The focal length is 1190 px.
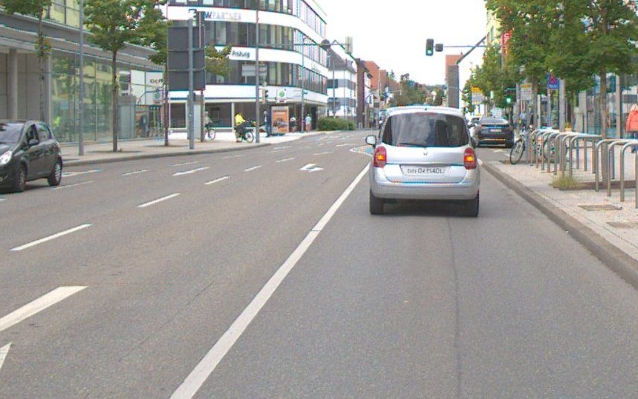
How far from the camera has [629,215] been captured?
54.1 ft

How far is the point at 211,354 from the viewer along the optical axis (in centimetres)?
771

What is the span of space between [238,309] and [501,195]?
14.1m

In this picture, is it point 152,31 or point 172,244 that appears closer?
point 172,244

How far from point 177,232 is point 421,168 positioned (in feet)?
11.6

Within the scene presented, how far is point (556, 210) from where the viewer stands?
17.7 m

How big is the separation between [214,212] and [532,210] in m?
5.11

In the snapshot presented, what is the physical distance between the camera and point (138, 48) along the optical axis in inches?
2296

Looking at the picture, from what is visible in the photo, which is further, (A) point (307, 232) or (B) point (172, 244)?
(A) point (307, 232)

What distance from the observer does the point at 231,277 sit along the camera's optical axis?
450 inches

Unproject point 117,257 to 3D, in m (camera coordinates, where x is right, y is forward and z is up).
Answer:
(-2.17, 13.26, -0.59)

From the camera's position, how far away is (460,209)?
1770 cm

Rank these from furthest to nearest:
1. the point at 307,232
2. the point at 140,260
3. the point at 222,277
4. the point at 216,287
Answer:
1. the point at 307,232
2. the point at 140,260
3. the point at 222,277
4. the point at 216,287

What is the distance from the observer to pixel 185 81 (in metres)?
55.0

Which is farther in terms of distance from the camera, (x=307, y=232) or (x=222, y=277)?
(x=307, y=232)

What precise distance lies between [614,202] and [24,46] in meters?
36.4

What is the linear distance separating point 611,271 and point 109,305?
4.92 meters

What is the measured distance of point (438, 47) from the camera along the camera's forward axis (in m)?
75.7

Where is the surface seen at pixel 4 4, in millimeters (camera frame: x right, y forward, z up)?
(-10444, 40593, 6226)

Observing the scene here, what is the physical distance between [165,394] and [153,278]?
15.7 feet

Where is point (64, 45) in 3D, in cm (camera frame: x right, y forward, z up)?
(-1052, 5037, 612)

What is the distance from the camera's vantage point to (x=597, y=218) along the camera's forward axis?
52.7 feet

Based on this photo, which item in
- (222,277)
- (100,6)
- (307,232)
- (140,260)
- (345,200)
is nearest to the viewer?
(222,277)
